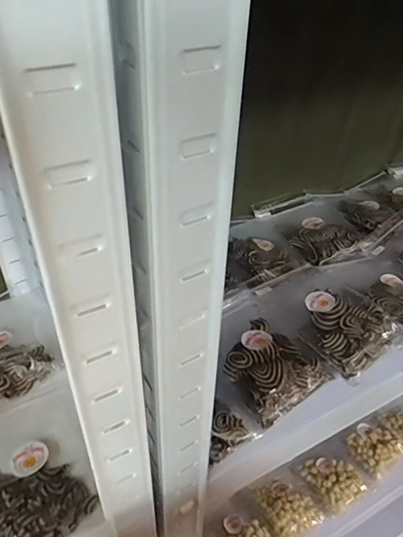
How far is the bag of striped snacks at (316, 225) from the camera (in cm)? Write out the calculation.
Edges: (254, 209), (364, 237)
Actual span: about 15.8 cm
Apparent span = sqrt((364 - 254)^2 + (237 - 209)^2) = 114 px
Focal length: about 430 px
Distance from the camera = focal length * actual span / apparent span = 430 * 15.8 / 114 = 59.6 cm
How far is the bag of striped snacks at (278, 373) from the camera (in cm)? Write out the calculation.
Edges: (250, 320), (307, 397)
Actual span: about 9.4 cm
Apparent span = sqrt((307 - 250)^2 + (397 - 320)^2) = 96 px
Distance from the camera = focal length * actual span / apparent span = 430 * 9.4 / 96 = 42.1 cm
